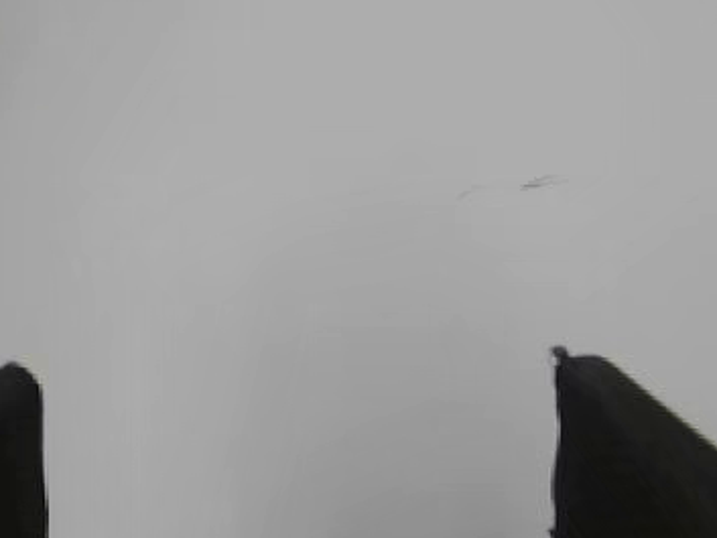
Estimate the extra distance from the camera to the point at (520, 92) compared with the point at (494, 516). Give it in millimetres. Tell me briefly.
94mm more distance.
Could you work out the distance between the point at (441, 82) and the point at (435, 9)? Give it in millimetres. Tell me briefly.
It comes to 43mm.
Estimate the distance that separates the point at (368, 137) and the point at (679, 524). Give it in millimetres. Tell me briefly.
About 331mm, straight-line.
Say the depth of the point at (679, 524). Give it in millimetres. Tell me briefly.
Depth: 88mm.
